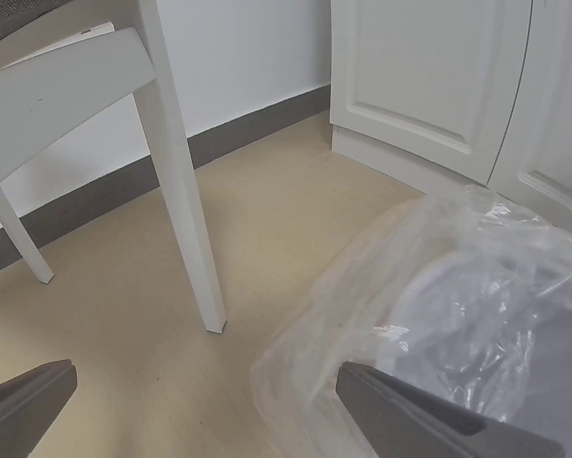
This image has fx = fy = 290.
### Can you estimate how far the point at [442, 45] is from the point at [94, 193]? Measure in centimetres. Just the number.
78.1

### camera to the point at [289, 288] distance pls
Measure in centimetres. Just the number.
47.2

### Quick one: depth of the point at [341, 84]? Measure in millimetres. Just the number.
662

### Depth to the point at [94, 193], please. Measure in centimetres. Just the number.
55.2

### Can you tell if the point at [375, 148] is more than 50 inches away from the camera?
no

